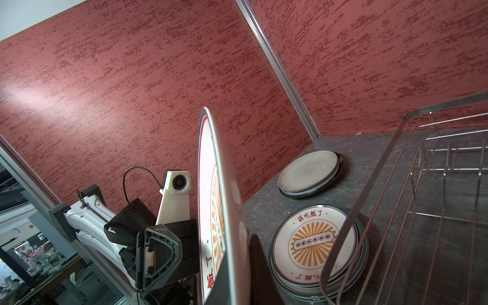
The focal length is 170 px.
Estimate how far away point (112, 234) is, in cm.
29.8
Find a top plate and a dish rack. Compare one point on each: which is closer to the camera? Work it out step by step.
Top plate: pixel (312, 167), depth ≈ 58.8 cm
Dish rack: pixel (421, 204), depth ≈ 31.2 cm
Comparison: 31.2 < 58.8
Closer to the camera: dish rack
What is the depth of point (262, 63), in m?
0.818
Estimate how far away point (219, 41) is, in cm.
76.0
